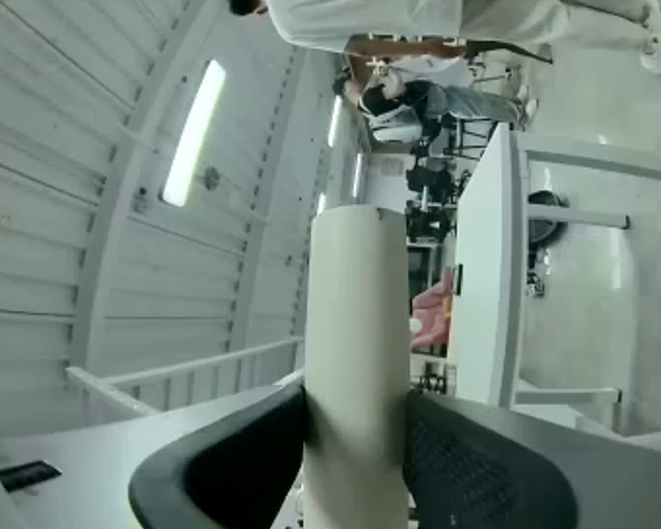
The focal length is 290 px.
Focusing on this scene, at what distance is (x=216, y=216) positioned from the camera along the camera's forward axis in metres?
2.844

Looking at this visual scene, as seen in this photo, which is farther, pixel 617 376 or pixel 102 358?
pixel 102 358

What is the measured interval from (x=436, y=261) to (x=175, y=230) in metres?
4.946

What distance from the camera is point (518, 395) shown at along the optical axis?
0.881 metres

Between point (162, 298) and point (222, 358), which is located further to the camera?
point (162, 298)

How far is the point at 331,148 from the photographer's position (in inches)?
188.61

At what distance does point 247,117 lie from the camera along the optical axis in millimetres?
3053

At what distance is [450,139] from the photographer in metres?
3.387

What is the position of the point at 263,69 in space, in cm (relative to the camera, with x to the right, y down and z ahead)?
(-86.5, -236.1, 311.2)

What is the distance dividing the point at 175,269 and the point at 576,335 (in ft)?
9.346

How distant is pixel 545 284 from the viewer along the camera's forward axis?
1585 millimetres

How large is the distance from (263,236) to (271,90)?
1.900 meters

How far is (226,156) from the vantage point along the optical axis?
2.829m

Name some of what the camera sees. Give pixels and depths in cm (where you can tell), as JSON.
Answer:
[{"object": "white table", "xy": [490, 265], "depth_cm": 59.9}, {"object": "pale column", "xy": [360, 304]}]

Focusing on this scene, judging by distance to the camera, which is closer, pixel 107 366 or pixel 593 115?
pixel 593 115

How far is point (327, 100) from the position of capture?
4803 mm

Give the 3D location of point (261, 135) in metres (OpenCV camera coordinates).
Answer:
(-0.874, -1.578, 3.381)

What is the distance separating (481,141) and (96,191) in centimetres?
426.0
